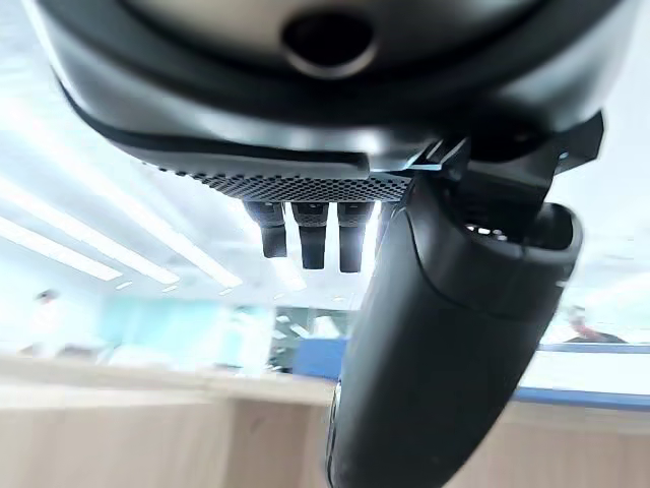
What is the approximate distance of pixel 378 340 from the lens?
0.063 meters

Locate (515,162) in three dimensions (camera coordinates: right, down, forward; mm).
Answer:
(28, -15, 49)

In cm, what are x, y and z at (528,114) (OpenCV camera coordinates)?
(2.8, -2.1, 4.7)

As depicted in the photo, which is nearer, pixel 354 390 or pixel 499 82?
pixel 499 82

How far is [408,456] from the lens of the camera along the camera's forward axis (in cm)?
7.0

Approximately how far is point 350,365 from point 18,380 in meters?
0.343

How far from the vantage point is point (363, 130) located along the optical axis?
0.160 ft

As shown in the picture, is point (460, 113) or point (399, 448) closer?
point (460, 113)

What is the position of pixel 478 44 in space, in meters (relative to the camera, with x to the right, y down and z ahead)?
(0.018, -0.028, 0.040)

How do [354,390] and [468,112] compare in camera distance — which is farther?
[354,390]

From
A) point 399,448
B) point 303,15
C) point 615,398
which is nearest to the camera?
point 303,15

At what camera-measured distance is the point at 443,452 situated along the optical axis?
6.8cm

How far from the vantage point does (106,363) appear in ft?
0.850

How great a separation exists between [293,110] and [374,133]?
13 mm

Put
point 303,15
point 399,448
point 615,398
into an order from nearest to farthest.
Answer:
point 303,15 → point 399,448 → point 615,398

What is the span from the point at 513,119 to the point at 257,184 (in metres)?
0.056

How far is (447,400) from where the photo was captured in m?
0.061

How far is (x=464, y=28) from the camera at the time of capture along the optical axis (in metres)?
0.039

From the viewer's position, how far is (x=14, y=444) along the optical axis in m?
0.111

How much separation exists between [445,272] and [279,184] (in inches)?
1.85

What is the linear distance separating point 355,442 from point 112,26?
0.288ft

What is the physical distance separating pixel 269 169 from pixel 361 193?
0.035 m

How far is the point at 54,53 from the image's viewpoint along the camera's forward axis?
0.141 ft
